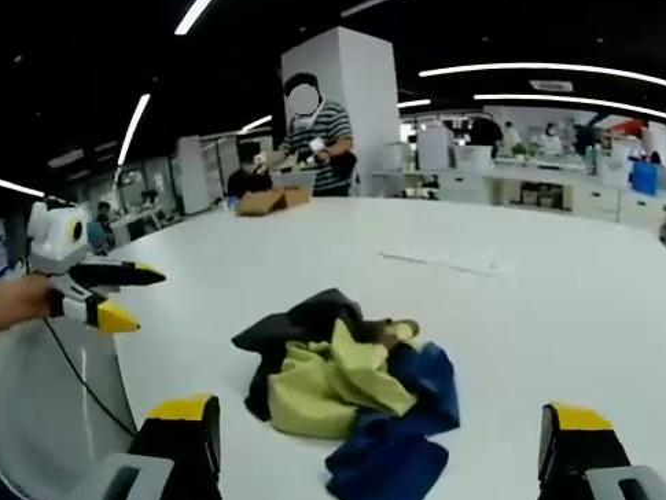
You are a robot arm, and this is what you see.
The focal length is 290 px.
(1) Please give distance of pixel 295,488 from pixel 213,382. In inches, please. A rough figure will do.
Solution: 7
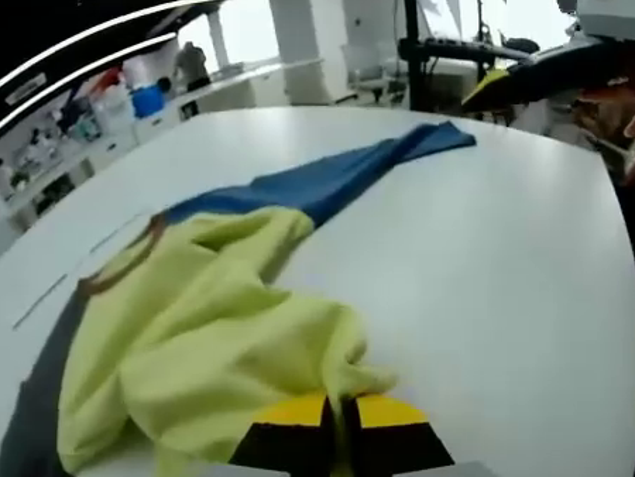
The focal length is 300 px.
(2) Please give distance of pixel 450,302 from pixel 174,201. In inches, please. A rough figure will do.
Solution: 15
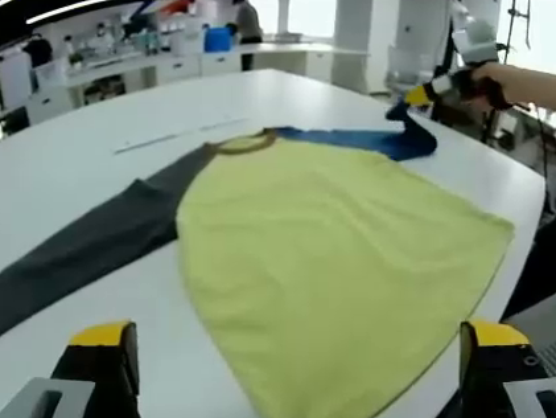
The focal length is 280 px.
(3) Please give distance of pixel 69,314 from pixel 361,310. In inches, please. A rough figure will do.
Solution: 11
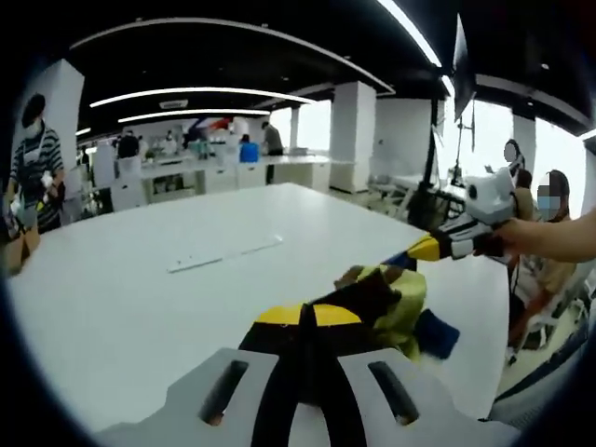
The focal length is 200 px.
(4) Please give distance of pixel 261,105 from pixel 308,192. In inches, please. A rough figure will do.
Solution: 231
